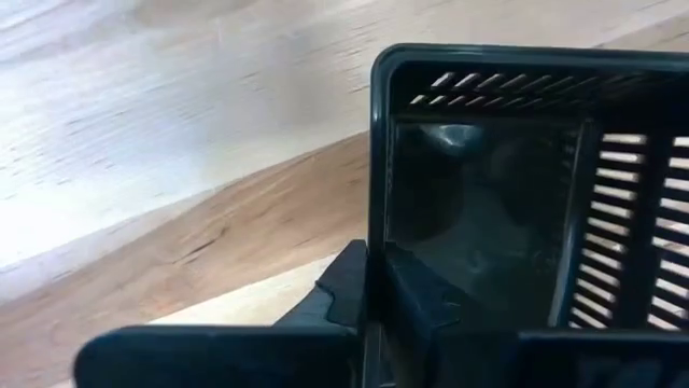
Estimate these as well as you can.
the point at (495,96) distance from viewpoint:
119 mm
the point at (595,234) distance from viewpoint:
148 mm
the point at (466,57) distance from viewpoint:
88 mm
the point at (272,21) distance from viewpoint:
131 mm
